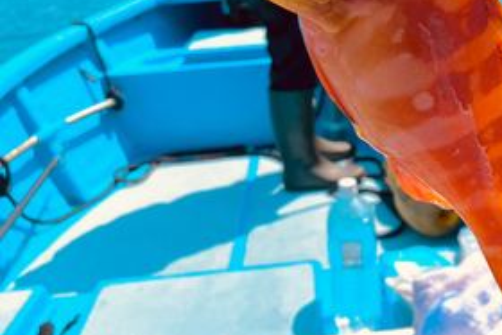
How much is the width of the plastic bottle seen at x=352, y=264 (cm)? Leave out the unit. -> 9.0
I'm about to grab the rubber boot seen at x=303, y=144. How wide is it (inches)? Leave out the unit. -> 3.6
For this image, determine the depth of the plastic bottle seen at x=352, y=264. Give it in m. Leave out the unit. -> 1.767
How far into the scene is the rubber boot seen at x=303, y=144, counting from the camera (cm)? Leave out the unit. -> 220.4
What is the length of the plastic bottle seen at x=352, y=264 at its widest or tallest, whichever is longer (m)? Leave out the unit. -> 0.295
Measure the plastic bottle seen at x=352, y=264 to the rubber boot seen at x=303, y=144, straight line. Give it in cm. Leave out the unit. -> 50.2
